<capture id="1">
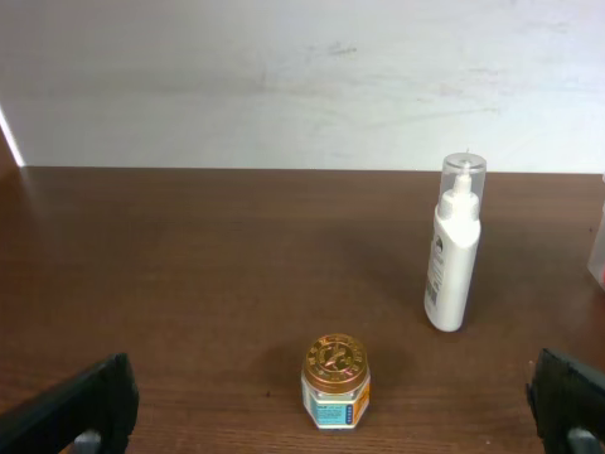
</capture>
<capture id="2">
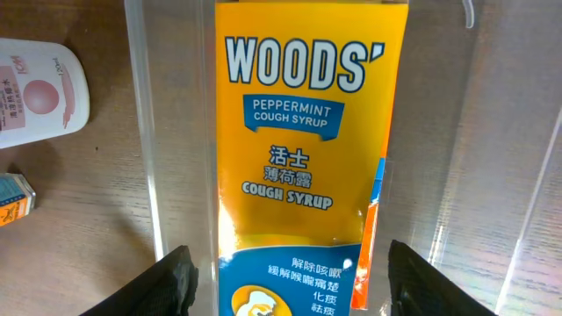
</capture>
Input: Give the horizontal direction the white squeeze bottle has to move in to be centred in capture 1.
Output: left
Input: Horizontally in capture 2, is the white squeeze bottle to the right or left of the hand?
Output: left
